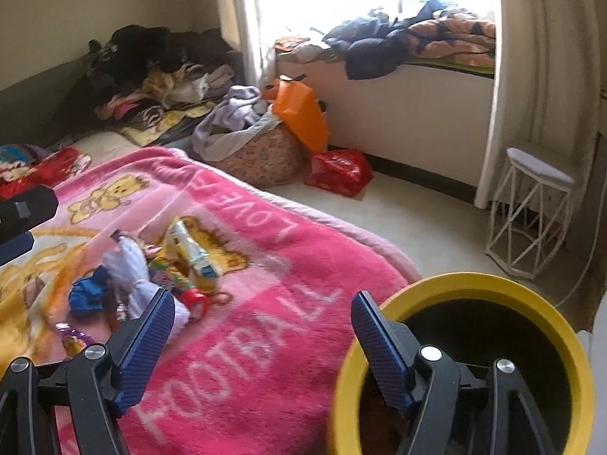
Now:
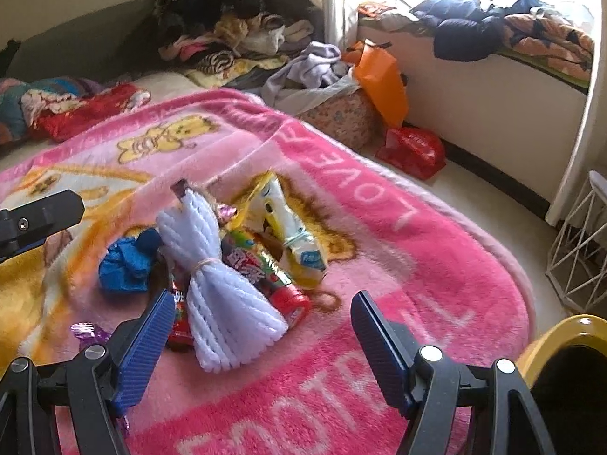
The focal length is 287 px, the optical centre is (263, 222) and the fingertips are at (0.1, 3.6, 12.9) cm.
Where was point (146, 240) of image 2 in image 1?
[98, 275]
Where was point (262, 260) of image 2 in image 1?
[174, 276]
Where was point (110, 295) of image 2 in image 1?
[79, 316]
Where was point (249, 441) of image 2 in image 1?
[175, 393]
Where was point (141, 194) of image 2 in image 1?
[91, 245]
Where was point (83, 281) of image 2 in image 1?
[58, 311]
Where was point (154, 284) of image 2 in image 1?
[108, 303]
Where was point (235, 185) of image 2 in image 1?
[159, 230]
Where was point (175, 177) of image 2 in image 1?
[114, 229]
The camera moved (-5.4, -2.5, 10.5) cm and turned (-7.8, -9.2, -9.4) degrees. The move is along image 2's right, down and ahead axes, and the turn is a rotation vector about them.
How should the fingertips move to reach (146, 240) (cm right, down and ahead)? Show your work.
Match in image 1: (98, 275)
Lens distortion: too large to triangulate
Depth ≈ 23.8 cm
Right of the camera ≈ -10.3 cm
Down from the camera ≈ 1.6 cm
Offset = (right, down, depth) - fingertips = (-10.3, 1.6, 23.8) - (0.1, 3.6, 12.9) = (-10.4, -2.0, 10.9) cm
Between the fingers? no
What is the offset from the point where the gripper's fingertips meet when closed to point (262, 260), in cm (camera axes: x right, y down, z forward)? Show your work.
Match in image 1: (174, 276)
Lens distortion: too large to triangulate
Depth ≈ 21.9 cm
Right of the camera = (x - centre x) · depth / focal length = (262 - 263) · 21.9 / 287 = -0.1 cm
Down from the camera = (y - centre y) · depth / focal length = (260 - 222) · 21.9 / 287 = 2.9 cm
Offset = (right, down, depth) - fingertips = (-0.1, 2.9, 21.9) - (0.1, 3.6, 12.9) = (-0.2, -0.7, 9.0) cm
Between the fingers? no
